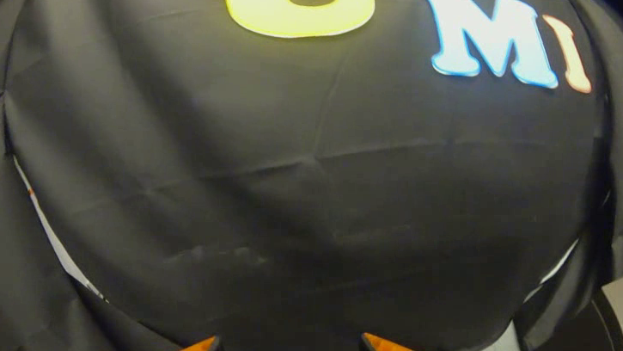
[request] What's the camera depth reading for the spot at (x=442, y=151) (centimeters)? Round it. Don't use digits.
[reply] fifty-six centimetres
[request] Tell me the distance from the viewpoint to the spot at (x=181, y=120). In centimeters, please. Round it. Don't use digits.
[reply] forty-six centimetres
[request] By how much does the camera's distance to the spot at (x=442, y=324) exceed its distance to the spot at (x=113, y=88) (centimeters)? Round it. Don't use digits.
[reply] thirty-one centimetres
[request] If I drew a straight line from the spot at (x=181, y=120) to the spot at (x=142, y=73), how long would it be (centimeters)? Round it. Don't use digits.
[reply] thirteen centimetres
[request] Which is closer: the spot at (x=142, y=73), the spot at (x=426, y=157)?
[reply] the spot at (x=142, y=73)
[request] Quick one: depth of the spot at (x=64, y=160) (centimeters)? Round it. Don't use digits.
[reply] thirty-eight centimetres
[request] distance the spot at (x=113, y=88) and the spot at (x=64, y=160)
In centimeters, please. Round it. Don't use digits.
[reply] eighteen centimetres
